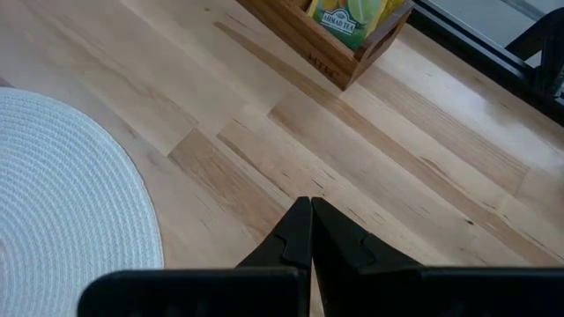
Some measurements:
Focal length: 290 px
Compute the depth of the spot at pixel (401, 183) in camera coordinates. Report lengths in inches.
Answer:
10.3 inches
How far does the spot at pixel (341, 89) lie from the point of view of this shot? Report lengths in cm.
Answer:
28.4 centimeters
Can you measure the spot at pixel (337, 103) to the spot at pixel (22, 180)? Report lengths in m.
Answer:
0.295 meters
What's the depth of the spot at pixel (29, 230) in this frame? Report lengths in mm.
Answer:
237 millimeters
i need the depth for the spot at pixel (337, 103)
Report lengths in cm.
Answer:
28.2 centimeters
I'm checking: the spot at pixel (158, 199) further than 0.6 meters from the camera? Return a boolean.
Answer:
false
